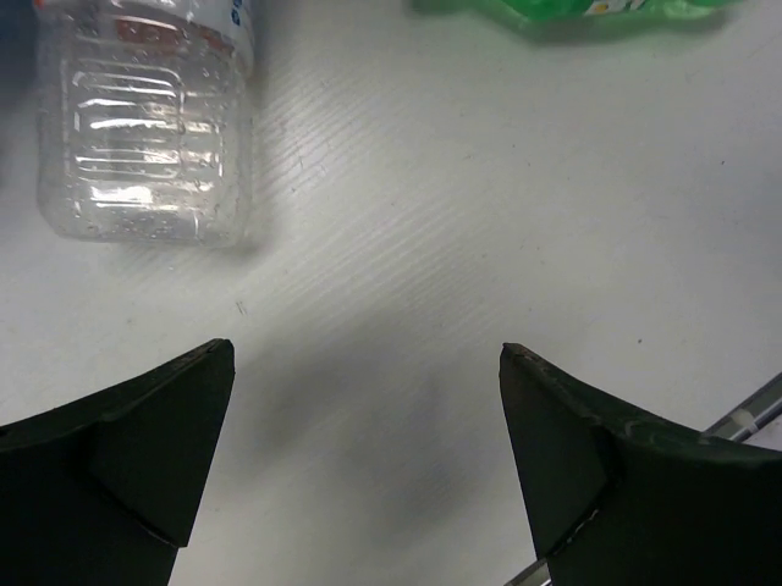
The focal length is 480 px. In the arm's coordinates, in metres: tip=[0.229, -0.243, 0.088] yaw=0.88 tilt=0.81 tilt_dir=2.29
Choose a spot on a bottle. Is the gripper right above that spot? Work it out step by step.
Bottle: at (144, 125)
Where the gripper would land: (344, 319)
Offset right in the picture: about -0.066 m
Offset up in the picture: about 0.070 m
Picture right, in the arm's axes = (cos(yaw), sin(yaw)) = (cos(0.88), sin(0.88)) = (0.637, 0.771)
Picture up, in the arm's axes = (-sin(yaw), cos(yaw)) = (-0.771, 0.637)
Move = offset right * picture right + offset up * picture up = -0.066 * (0.637, 0.771) + 0.070 * (-0.771, 0.637) = (-0.096, -0.006) m
Goal = tip + move = (0.229, -0.243) + (-0.096, -0.006) = (0.133, -0.249) m
Distance to move = sqrt((-0.096)^2 + (-0.006)^2) = 0.096 m
Lined up (within 0.02 m)? 0.096 >= 0.02, so no
